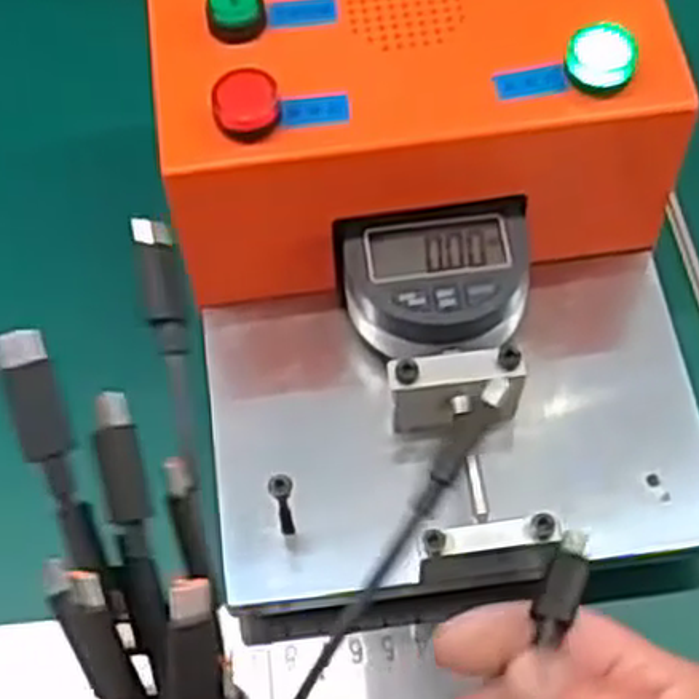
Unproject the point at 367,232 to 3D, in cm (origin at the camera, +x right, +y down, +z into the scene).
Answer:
(0.6, -3.5, 34.6)

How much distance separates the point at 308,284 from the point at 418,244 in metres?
0.04

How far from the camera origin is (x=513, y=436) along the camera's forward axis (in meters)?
0.35

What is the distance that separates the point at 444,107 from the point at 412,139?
13 mm

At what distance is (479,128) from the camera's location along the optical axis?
12.85 inches

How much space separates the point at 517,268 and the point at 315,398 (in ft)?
0.24

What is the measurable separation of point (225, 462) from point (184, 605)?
0.12 m

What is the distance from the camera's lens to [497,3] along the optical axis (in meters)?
0.34

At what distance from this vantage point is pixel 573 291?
0.37 m

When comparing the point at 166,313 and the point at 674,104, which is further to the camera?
the point at 674,104

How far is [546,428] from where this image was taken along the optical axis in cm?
34.7

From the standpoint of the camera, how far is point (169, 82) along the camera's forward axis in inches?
13.21

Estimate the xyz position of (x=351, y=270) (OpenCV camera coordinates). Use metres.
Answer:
(0.001, -0.023, 0.344)

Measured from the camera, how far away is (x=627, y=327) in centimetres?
36.1

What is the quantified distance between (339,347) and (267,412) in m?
0.03

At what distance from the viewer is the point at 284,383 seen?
35.6cm

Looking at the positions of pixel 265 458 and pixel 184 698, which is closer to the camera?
pixel 184 698

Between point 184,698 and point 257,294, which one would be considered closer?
point 184,698

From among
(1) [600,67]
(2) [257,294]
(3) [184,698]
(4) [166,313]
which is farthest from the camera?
(2) [257,294]

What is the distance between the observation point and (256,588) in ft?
1.05

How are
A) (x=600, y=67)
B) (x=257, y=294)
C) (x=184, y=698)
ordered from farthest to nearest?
1. (x=257, y=294)
2. (x=600, y=67)
3. (x=184, y=698)

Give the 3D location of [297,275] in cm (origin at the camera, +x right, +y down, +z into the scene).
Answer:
(-1.7, -2.3, 36.3)

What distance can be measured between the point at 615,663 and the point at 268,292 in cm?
16.0
